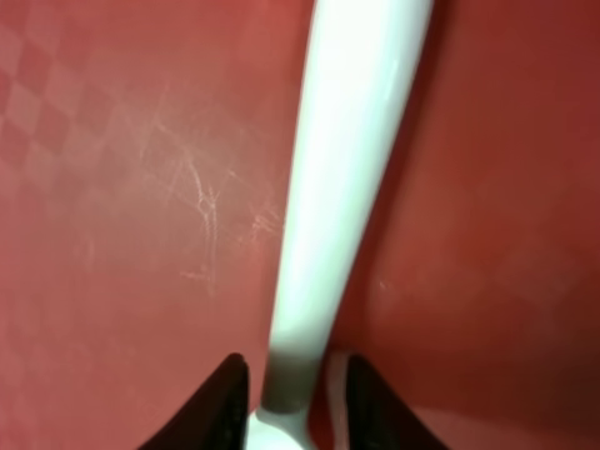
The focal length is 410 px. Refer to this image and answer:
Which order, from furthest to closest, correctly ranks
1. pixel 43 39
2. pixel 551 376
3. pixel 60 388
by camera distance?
pixel 60 388, pixel 43 39, pixel 551 376

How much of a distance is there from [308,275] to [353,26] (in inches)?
1.90

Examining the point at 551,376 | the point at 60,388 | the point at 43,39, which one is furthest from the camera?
the point at 60,388

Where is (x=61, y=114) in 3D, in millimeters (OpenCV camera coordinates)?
(-69, -32, 116)

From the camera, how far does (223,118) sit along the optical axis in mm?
99

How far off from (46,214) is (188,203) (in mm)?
53

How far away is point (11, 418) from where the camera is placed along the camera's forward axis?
0.15 m

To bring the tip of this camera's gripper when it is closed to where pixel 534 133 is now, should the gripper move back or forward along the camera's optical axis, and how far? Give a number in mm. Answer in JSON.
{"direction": "back", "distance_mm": 18}

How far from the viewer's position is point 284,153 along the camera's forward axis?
0.313ft

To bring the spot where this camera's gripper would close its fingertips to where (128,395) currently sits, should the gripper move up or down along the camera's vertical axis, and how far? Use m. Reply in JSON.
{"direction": "down", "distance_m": 0.020}

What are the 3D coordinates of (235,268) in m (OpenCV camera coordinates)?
(-0.017, 0.011, 0.106)

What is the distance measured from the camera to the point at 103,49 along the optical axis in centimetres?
10.8

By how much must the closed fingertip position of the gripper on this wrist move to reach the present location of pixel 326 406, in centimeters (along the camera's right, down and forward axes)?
(0.8, 1.1, 0.7)

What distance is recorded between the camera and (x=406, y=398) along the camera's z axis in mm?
96

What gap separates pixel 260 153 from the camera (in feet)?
0.32

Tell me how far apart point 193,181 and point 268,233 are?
2.4 centimetres

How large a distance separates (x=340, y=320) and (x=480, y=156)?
0.05m

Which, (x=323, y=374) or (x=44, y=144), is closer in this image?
(x=323, y=374)

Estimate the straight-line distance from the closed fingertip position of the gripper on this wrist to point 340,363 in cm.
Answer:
1.2

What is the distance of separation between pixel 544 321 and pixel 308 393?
0.05 m

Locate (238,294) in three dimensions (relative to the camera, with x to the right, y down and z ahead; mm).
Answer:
(-16, 18, 107)

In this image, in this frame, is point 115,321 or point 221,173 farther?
point 115,321

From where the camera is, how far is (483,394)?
8.9 centimetres

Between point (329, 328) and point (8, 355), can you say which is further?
point (8, 355)

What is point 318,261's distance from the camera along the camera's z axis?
8.4 cm

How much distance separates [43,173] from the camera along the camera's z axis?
0.12 metres
